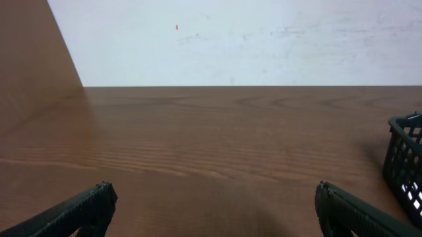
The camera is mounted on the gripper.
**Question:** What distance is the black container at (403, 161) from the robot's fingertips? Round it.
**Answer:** 0.28 m

